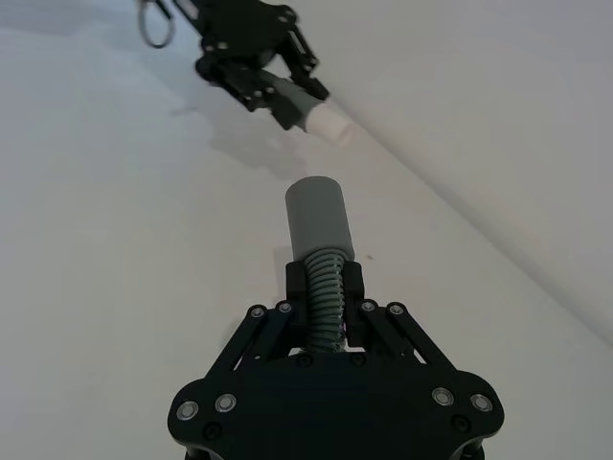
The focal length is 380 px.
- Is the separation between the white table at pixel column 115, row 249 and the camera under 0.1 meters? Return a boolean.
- false
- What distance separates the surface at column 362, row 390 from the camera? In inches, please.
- 4 inches from the camera.
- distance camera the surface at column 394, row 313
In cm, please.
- It's about 14 centimeters away.
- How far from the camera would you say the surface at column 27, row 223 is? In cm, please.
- 25 centimeters from the camera.
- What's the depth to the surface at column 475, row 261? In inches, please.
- The depth is 13 inches.
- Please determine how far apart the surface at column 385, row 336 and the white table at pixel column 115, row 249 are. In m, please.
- They're about 0.20 meters apart.
